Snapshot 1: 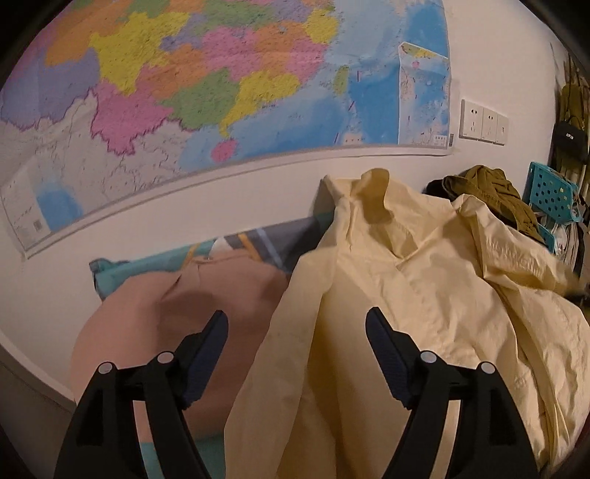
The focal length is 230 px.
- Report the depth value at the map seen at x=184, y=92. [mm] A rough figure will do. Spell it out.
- One hundred ninety-six millimetres
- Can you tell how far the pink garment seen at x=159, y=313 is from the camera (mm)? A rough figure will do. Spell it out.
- Two hundred twenty-six millimetres
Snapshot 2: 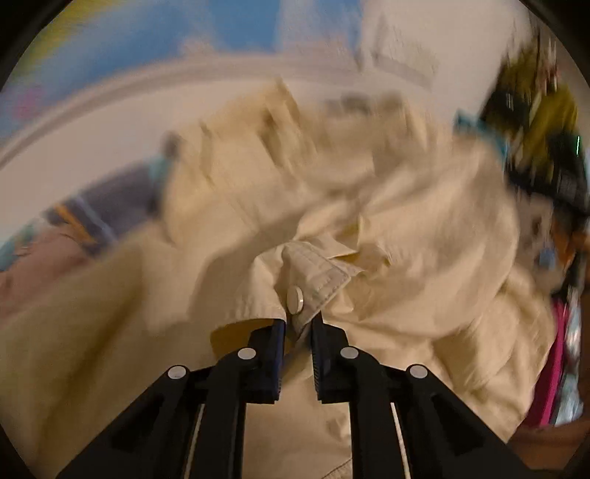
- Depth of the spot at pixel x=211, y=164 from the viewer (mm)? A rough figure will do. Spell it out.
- Two hundred seven millimetres
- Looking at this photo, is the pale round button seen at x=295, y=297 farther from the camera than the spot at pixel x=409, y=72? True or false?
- False
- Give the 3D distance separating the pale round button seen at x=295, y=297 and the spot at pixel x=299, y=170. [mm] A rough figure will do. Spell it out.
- One hundred seventy-six millimetres
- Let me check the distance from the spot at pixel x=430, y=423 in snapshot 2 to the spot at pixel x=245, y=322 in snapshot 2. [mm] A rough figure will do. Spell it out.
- Eighty-nine millimetres
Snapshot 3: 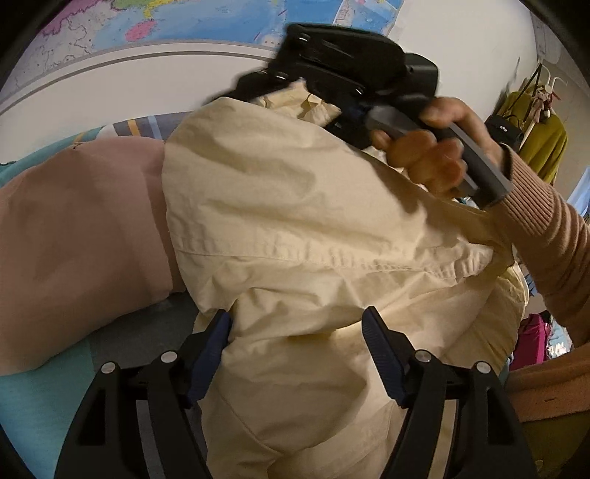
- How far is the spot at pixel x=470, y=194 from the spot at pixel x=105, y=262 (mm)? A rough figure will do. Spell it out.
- Two hundred thirty-eight millimetres
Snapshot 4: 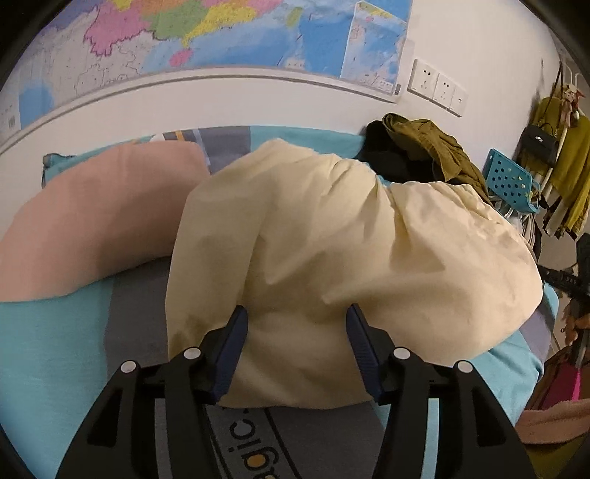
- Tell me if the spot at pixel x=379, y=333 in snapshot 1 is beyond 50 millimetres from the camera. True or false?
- True
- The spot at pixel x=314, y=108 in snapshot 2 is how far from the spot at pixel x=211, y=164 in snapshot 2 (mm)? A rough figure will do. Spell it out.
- One hundred seventy-seven millimetres
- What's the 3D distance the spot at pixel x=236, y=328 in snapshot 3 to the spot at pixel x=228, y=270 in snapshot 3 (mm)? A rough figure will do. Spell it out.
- Twenty-nine millimetres
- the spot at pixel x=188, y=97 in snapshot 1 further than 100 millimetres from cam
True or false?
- True
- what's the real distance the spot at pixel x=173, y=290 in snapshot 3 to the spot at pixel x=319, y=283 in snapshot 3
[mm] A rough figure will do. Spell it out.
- Ninety millimetres
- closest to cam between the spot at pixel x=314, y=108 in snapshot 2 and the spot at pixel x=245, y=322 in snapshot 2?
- The spot at pixel x=245, y=322 in snapshot 2
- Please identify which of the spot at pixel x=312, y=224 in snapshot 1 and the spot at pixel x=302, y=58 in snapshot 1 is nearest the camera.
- The spot at pixel x=302, y=58 in snapshot 1
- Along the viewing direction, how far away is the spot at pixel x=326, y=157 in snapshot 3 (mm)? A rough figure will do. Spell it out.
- One hundred twenty millimetres
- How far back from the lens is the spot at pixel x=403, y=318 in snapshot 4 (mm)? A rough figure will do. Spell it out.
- One hundred fourteen millimetres
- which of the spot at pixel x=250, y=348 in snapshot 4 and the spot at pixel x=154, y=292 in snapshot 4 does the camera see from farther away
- The spot at pixel x=154, y=292 in snapshot 4
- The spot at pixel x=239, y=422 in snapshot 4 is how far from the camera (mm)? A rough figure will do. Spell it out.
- One hundred one millimetres
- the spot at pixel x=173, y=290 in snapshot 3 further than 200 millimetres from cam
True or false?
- False
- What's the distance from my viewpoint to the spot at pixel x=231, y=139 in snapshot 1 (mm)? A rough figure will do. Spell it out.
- Two hundred fifty-three millimetres
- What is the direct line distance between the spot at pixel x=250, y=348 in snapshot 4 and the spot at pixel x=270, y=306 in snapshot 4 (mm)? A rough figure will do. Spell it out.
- Twenty-five millimetres
